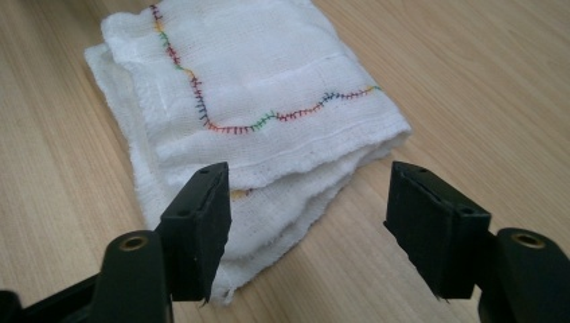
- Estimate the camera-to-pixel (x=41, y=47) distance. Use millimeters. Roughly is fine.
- approximately 174 mm
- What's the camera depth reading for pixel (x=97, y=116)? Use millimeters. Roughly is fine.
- approximately 159 mm
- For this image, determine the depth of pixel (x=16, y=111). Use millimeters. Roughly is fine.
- approximately 154 mm
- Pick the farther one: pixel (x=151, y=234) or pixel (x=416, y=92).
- pixel (x=416, y=92)
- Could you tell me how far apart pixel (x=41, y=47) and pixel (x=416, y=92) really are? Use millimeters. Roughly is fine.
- approximately 238 mm
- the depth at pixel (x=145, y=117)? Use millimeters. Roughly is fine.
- approximately 128 mm
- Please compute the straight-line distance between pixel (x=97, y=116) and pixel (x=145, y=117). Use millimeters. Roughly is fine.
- approximately 51 mm
